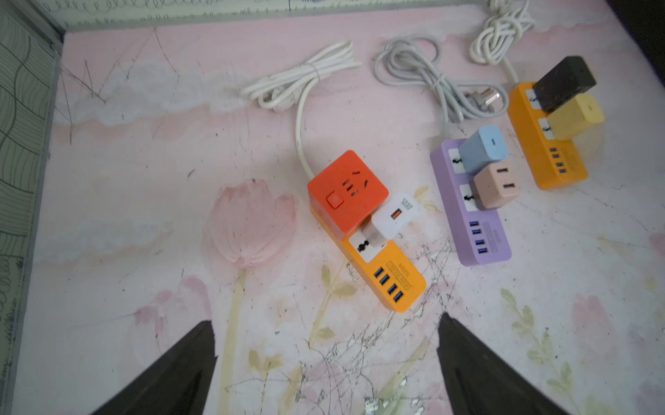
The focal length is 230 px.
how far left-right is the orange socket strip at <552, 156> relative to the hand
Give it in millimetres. 319 mm to the right
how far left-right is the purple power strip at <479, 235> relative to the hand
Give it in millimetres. 185 mm to the right
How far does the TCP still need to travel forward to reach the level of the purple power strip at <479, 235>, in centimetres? approx. 17.3 cm
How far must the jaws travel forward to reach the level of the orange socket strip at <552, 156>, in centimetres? approx. 25.8 cm
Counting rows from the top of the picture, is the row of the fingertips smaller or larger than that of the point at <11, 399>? smaller
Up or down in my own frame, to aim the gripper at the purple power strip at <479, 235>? down
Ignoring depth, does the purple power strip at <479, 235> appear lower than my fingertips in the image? no
